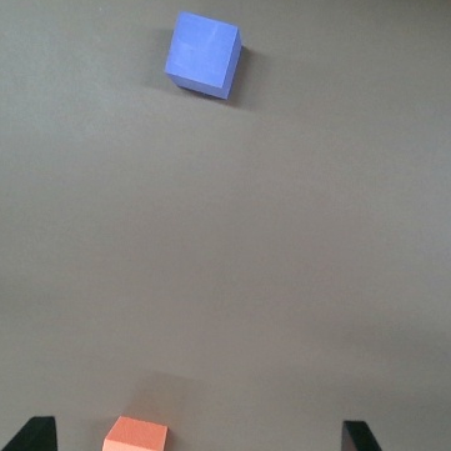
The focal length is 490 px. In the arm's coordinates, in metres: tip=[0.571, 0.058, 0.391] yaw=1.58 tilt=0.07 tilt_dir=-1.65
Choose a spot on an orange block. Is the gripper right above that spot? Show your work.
Orange block: pixel (134, 444)
Where the gripper would land: (246, 267)
Offset right in the image ~ -0.125 m
Offset up in the image ~ -0.192 m
Image right, in the arm's axes = (cos(yaw), sin(yaw)) = (cos(1.58), sin(1.58)) = (-0.009, 1.000)
Image up, in the arm's axes = (-sin(yaw), cos(yaw)) = (-1.000, -0.009)
Move = offset right * image right + offset up * image up = -0.125 * (-0.009, 1.000) + (-0.192) * (-1.000, -0.009) = (0.193, -0.123) m
Goal = tip + move = (0.571, 0.058) + (0.193, -0.123) = (0.764, -0.065) m
Length of the move = sqrt(0.193**2 + (-0.123)**2) = 0.229 m
Lined up (within 0.02 m)? 0.229 >= 0.02, so no
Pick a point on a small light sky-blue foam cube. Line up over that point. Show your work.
Small light sky-blue foam cube: pixel (205, 44)
Where the gripper would land: (246, 267)
Offset right in the image ~ -0.035 m
Offset up in the image ~ 0.226 m
Image right, in the arm's axes = (cos(yaw), sin(yaw)) = (cos(1.58), sin(1.58)) = (-0.009, 1.000)
Image up, in the arm's axes = (-sin(yaw), cos(yaw)) = (-1.000, -0.009)
Move = offset right * image right + offset up * image up = -0.035 * (-0.009, 1.000) + 0.226 * (-1.000, -0.009) = (-0.226, -0.037) m
Goal = tip + move = (0.571, 0.058) + (-0.226, -0.037) = (0.345, 0.021) m
Length of the move = sqrt((-0.226)**2 + (-0.037)**2) = 0.229 m
Lined up before moving (within 0.02 m)? 0.229 >= 0.02, so no
